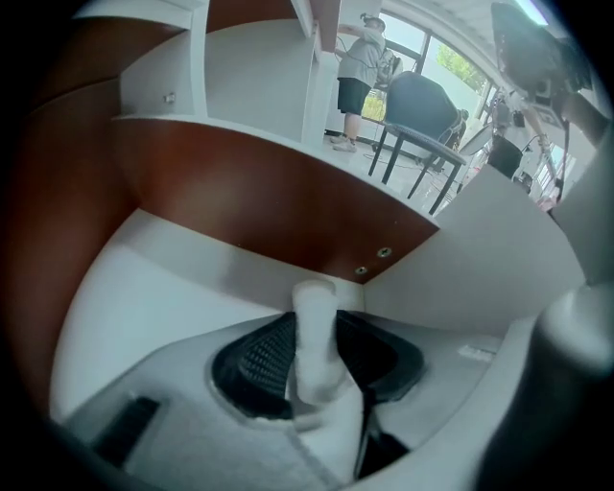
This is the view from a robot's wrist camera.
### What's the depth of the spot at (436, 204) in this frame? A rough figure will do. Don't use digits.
fifty-seven centimetres

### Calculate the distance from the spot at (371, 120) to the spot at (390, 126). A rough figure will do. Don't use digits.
two hundred twenty-six centimetres

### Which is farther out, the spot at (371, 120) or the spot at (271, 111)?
the spot at (371, 120)

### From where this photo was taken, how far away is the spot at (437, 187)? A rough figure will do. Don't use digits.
one hundred thirty-four centimetres

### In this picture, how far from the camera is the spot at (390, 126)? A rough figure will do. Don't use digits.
forty-six centimetres

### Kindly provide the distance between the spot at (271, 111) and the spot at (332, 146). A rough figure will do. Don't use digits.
one hundred forty-eight centimetres

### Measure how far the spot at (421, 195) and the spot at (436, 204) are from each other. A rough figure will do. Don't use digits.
sixty-seven centimetres

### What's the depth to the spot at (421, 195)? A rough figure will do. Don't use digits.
one hundred seven centimetres

